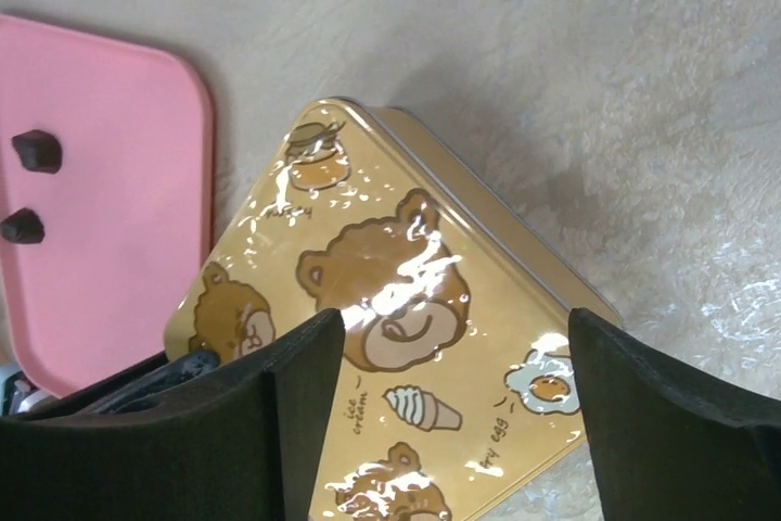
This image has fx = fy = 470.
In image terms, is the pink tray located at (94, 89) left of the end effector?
yes
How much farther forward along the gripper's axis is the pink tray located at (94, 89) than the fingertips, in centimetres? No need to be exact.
21 centimetres
